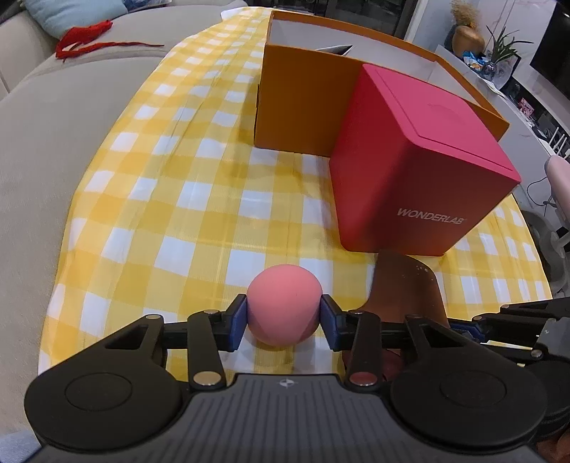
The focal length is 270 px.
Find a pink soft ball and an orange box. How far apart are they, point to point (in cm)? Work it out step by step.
Pink soft ball: at (284, 296), depth ≈ 13.3 cm
Orange box: at (305, 89), depth ≈ 20.6 cm
Gap across the image ≈ 16.1 cm
Depth gap = 20.6 - 13.3 = 7.3 cm
Distance = √(gap across the image² + depth gap²) = √(16.1² + 7.3²) = 17.7 cm
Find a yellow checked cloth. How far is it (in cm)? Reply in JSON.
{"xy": [179, 213], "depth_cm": 21.1}
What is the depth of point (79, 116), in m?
0.277
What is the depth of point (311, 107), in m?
0.222
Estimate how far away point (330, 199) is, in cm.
24.3
